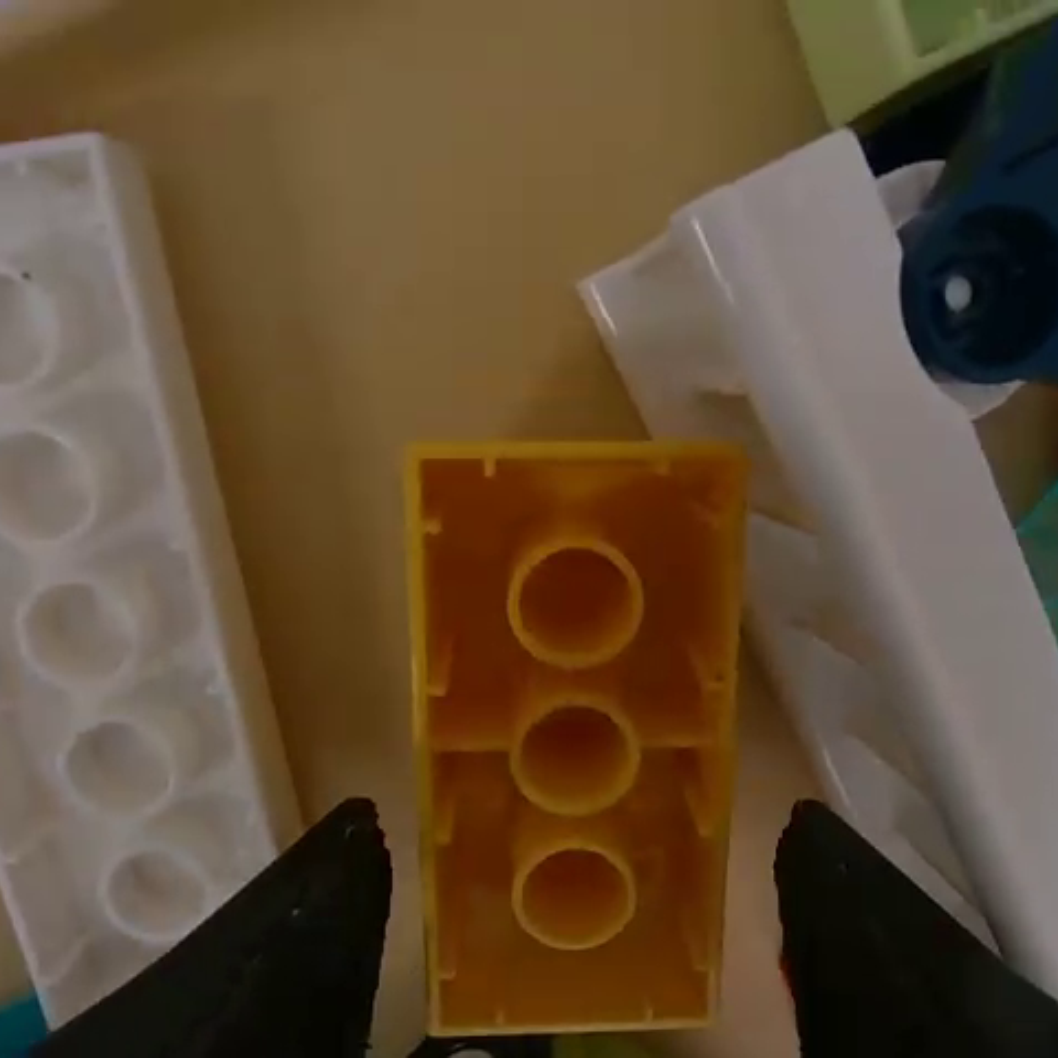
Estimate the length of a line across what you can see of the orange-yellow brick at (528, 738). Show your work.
True span ≈ 3.1 cm
Edge pixels: (415, 738), (732, 738)
Span in pixels = 732 - 415 = 317 px
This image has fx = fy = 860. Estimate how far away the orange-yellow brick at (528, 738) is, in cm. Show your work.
Depth = focal length · true span / span in pixels = 860 · 3.1 / 317 = 8.4 cm
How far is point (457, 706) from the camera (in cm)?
8.6
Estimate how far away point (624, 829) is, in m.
0.090
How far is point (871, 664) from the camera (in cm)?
7.2
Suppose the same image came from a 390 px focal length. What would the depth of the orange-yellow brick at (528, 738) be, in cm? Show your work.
Depth = focal length · true span / span in pixels = 390 · 3.1 / 317 = 3.8 cm
